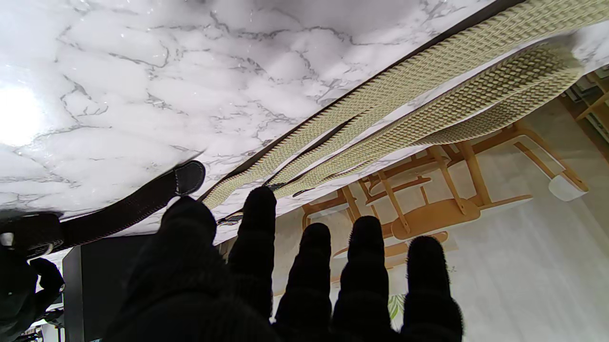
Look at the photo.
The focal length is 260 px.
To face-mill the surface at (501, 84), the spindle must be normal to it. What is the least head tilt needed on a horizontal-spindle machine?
30 deg
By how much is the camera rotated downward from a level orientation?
20 deg
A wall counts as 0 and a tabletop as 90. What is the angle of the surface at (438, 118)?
55 deg
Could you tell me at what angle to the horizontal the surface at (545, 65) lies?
82 deg
